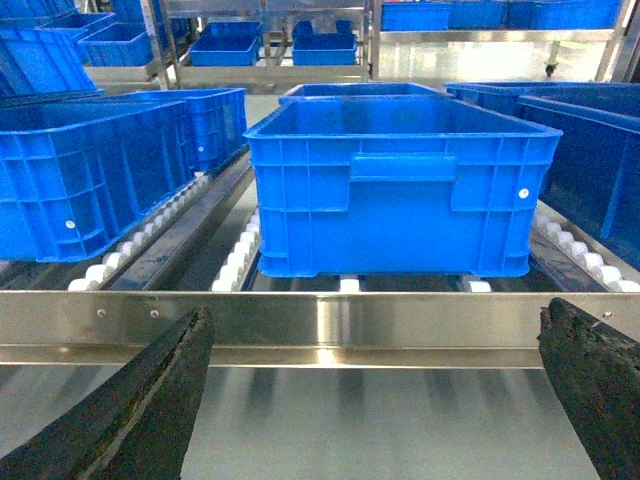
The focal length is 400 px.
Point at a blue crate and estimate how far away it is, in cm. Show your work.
Position in the image: (385, 184)
Edge pixels: (257, 186), (539, 186)
Size in the image = 539 − 257 = 282 px
Real size ≈ 29.7 cm
Distance from the camera = focal length × real size / size in the image = 400 × 29.7 / 282 = 42.1 cm
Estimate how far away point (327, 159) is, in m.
0.400
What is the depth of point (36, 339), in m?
0.439
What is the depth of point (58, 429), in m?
0.064
